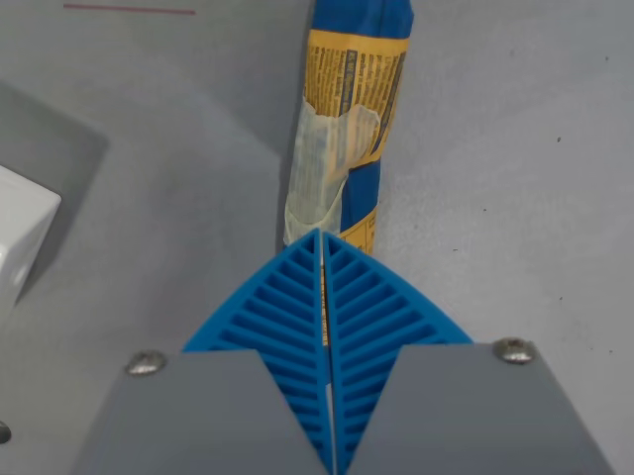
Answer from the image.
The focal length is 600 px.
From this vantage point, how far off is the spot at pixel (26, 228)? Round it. 0.22 meters
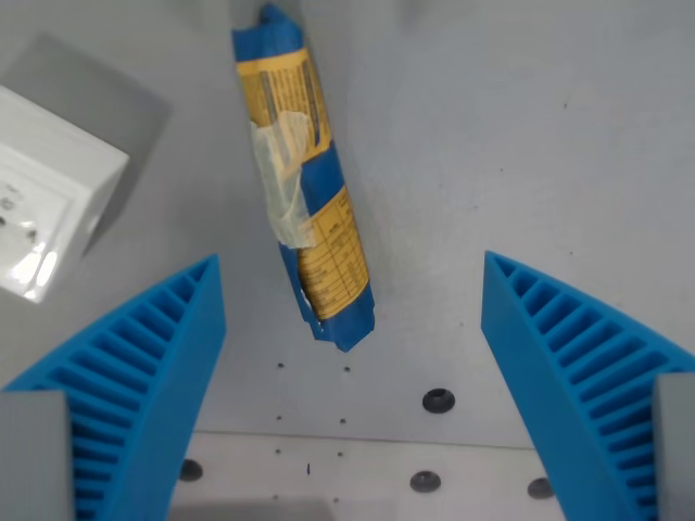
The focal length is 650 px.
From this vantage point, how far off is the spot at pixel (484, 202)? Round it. 0.31 meters
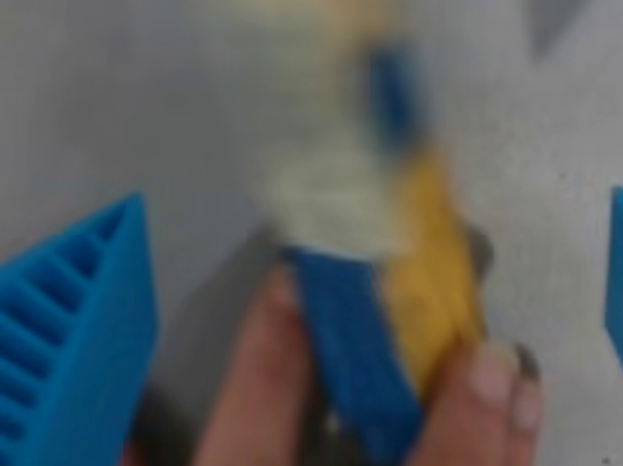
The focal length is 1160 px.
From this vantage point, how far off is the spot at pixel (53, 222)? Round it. 0.26 meters
